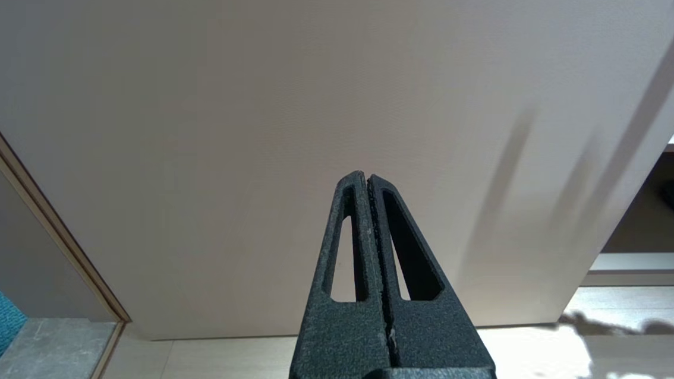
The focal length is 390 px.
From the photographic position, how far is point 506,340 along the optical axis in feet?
2.818

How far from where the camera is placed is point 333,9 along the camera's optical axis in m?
0.448

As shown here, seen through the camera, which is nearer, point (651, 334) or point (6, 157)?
point (6, 157)

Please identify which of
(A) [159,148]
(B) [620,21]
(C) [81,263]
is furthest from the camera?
(C) [81,263]

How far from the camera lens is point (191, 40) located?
0.464 metres

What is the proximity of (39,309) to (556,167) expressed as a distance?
3.731 ft

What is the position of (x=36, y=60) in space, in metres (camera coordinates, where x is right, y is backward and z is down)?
(-0.375, -0.476, -0.161)

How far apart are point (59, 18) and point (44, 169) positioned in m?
0.247

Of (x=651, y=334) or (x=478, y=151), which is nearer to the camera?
(x=478, y=151)

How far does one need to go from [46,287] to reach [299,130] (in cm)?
71.6

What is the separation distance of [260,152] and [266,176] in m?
0.044

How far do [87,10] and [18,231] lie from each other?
49.7 centimetres

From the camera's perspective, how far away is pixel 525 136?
1.841 ft

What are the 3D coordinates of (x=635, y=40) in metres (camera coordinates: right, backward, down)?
(0.363, -0.479, -0.182)

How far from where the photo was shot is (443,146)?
568mm

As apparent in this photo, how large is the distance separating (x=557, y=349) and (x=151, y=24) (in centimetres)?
97.2

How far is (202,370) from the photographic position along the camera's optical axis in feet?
2.725

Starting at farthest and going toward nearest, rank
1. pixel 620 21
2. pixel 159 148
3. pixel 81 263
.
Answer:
pixel 81 263 → pixel 159 148 → pixel 620 21

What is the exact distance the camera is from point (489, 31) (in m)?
0.467

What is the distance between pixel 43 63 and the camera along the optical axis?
47.8 centimetres

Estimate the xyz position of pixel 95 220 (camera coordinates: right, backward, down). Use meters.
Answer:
(-0.411, -0.645, 0.053)

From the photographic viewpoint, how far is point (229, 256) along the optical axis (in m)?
0.706

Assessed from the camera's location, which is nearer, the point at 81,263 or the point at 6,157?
the point at 6,157
